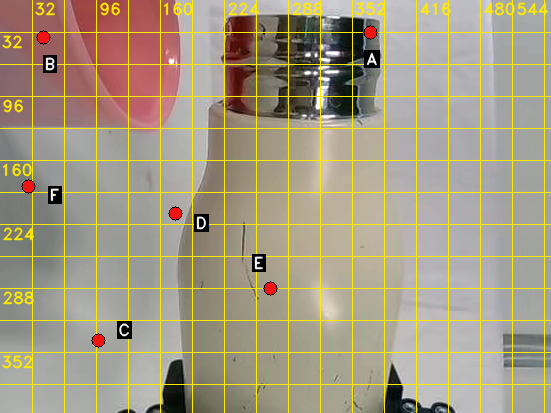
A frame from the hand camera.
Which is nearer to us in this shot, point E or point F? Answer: point E
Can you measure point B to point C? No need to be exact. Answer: 188 mm
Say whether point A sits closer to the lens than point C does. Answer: yep
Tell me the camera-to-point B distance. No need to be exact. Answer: 96 mm
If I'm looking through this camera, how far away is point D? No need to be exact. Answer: 366 mm
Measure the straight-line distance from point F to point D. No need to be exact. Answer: 174 mm
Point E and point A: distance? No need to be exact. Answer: 66 mm
